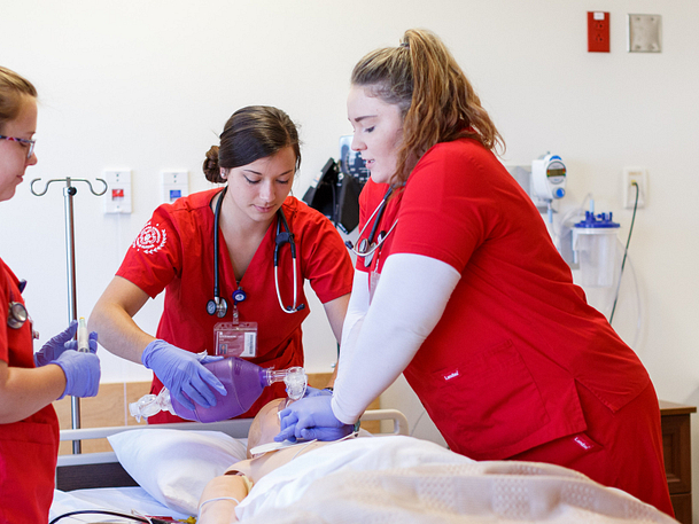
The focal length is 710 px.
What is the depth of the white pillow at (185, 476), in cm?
171.8
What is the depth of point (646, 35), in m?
3.05
